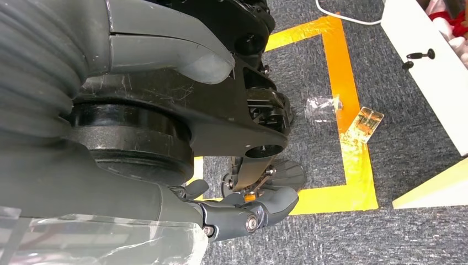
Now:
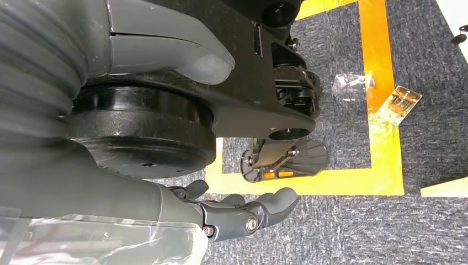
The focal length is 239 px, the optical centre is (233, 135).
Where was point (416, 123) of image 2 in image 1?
[382, 140]
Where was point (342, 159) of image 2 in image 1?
[319, 178]
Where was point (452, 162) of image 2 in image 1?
[417, 174]
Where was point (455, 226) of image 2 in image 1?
[426, 235]
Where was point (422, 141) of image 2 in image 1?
[389, 156]
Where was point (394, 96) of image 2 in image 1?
[360, 117]
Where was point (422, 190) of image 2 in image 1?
[394, 202]
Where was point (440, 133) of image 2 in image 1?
[403, 148]
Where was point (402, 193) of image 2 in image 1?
[376, 207]
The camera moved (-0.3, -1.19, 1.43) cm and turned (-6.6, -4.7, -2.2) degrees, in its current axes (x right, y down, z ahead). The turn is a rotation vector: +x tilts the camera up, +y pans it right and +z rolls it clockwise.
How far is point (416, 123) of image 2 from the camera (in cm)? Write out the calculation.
Same point in image 1: (382, 140)
Lens distortion: small
With the camera's turn undone = (382, 140) rotated by (6.6, 4.7, 2.2) degrees = (411, 118)
Parallax in x = 411 - 416 = -5 px, too small to triangulate
Depth by eye ~ 61.3 cm
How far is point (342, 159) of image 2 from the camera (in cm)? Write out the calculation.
Same point in image 1: (319, 178)
Lens distortion: small
With the camera's turn undone = (319, 178) rotated by (6.6, 4.7, 2.2) degrees = (339, 155)
Parallax in y = 155 - 159 = -4 px, too small to triangulate
Depth by eye ~ 67.7 cm
